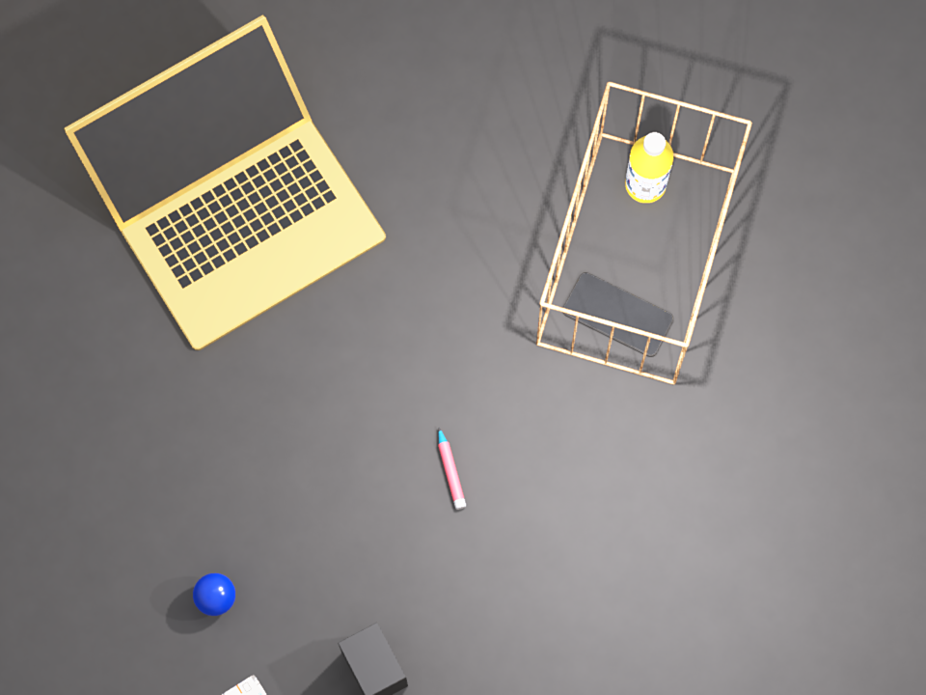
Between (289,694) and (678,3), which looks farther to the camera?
(678,3)

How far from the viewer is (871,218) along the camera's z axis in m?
3.261

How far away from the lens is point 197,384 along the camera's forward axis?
3.194m

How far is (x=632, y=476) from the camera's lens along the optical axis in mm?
3154

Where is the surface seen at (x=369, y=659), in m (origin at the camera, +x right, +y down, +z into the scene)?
(-0.126, 0.423, 2.988)

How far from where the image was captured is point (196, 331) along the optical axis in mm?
3204

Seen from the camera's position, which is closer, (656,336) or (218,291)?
(656,336)

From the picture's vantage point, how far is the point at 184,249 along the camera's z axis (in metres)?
3.238

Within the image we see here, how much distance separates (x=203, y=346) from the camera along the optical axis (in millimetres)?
3199

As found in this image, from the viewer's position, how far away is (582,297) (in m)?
3.220

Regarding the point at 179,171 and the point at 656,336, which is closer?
the point at 656,336

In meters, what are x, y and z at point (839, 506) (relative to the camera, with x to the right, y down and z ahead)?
(0.536, 0.226, 3.141)

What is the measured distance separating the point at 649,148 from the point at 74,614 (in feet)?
3.419

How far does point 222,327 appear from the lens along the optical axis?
3.205 m

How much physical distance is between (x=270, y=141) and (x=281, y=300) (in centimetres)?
24.7

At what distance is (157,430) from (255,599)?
0.285m

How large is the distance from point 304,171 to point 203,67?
0.749 ft
